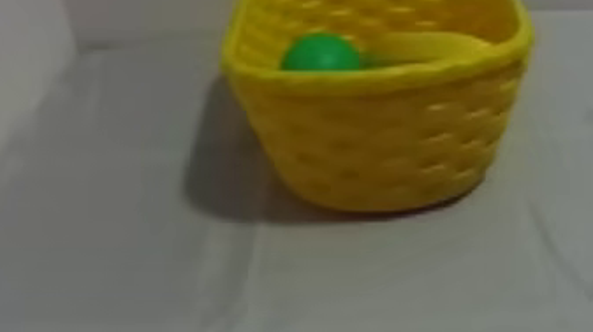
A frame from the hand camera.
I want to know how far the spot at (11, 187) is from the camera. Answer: 545 millimeters
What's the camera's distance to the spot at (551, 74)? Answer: 537 millimeters
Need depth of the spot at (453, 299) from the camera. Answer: 365 millimeters
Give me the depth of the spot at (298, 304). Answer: 385 millimeters
